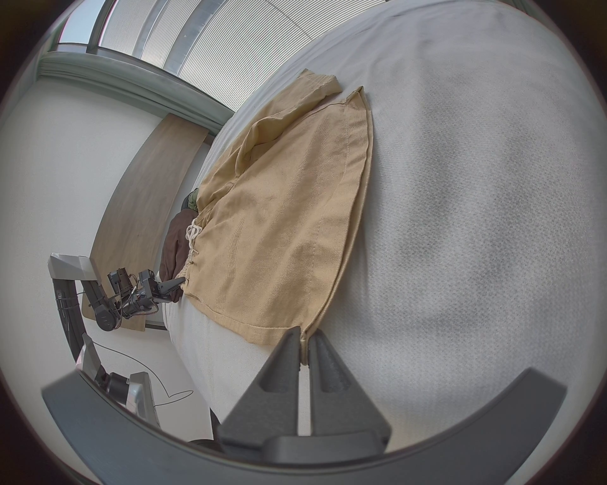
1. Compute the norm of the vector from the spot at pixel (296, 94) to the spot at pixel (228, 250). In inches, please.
10.3 in
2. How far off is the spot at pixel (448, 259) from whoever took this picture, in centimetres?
6.2 cm
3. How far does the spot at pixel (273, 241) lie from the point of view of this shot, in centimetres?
14.4 cm
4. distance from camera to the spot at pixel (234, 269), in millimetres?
184 mm
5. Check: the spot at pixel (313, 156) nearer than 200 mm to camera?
yes
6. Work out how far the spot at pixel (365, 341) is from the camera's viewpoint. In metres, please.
0.079 m
